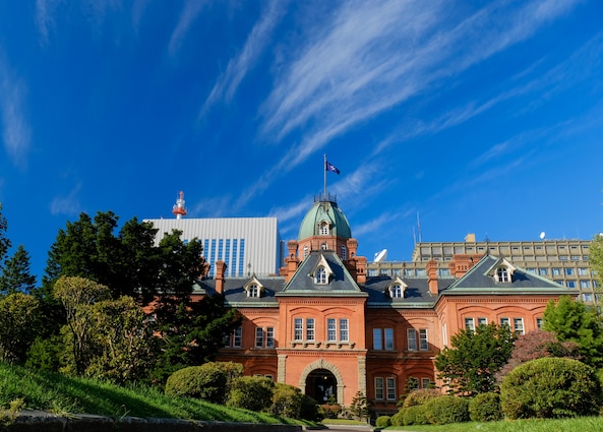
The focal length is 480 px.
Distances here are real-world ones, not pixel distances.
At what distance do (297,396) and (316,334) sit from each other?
12.2 metres

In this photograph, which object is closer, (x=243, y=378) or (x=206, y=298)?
(x=243, y=378)

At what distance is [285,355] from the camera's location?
129ft

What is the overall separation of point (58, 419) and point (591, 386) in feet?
41.6

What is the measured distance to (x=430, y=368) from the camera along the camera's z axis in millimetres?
41590

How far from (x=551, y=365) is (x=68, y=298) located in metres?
18.8

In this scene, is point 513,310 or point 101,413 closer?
point 101,413

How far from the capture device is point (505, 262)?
40.0m

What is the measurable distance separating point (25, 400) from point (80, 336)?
18.2m

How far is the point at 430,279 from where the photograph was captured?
45.2 metres

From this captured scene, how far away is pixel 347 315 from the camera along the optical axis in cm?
4001

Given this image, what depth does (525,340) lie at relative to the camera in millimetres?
27831

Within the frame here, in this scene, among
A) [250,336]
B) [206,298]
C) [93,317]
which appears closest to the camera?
[93,317]

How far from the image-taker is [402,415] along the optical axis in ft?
87.9

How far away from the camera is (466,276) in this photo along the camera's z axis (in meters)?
40.3

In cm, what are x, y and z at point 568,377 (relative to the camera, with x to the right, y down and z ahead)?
(673, 407, 1203)

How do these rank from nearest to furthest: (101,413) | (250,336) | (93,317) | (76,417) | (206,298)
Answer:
(76,417) → (101,413) → (93,317) → (206,298) → (250,336)

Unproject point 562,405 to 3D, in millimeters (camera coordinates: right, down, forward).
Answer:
(6531, 4731, 11942)

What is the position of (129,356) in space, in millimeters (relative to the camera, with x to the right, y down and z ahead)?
(-6752, 5521, 18840)

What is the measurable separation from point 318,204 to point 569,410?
47.6m

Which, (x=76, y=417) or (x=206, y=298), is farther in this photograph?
(x=206, y=298)

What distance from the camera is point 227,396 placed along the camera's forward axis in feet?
69.4

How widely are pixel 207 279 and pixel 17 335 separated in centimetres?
2863
